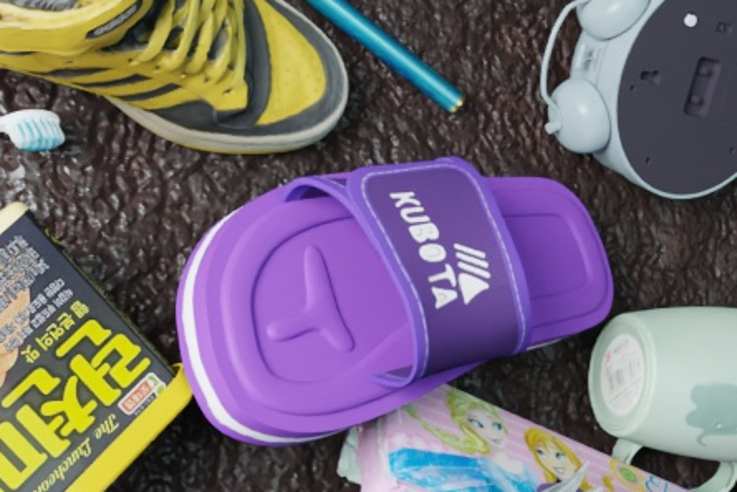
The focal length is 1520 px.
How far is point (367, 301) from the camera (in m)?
0.63
